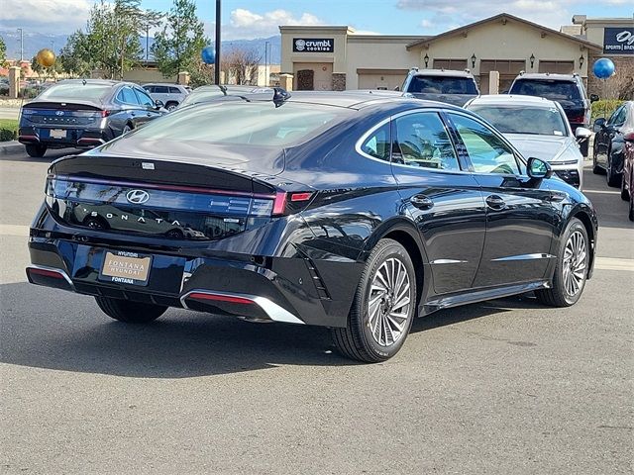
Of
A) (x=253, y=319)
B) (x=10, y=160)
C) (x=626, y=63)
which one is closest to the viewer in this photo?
(x=253, y=319)

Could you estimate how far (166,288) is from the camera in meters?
5.52

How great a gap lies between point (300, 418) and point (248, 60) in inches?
2897

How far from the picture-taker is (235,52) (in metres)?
79.0

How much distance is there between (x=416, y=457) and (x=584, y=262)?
14.2ft

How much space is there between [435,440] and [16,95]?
5939 cm

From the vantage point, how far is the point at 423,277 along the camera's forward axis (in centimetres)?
638

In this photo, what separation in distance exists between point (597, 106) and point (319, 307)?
38.7 meters

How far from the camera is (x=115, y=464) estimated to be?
168 inches

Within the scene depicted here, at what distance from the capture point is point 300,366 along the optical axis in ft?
19.5

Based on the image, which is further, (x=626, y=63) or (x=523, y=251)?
(x=626, y=63)

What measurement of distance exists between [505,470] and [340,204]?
1.92 m

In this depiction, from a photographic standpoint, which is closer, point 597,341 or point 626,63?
point 597,341

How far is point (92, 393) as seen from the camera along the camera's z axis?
525 centimetres

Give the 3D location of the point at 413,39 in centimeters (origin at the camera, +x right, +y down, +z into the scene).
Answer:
(540, -1111, 5606)

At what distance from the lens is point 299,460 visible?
4.38 m

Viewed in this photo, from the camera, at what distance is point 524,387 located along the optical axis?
5672 mm

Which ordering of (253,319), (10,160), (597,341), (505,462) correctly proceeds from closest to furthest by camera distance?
(505,462) < (253,319) < (597,341) < (10,160)

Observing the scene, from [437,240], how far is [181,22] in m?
54.3

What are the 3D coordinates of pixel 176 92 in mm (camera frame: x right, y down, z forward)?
(-6048, -6262, 43250)

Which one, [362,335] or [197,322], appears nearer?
[362,335]

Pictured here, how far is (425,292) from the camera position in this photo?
6.43 metres

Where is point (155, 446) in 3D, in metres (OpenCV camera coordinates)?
(-0.72, 0.94, 4.48)
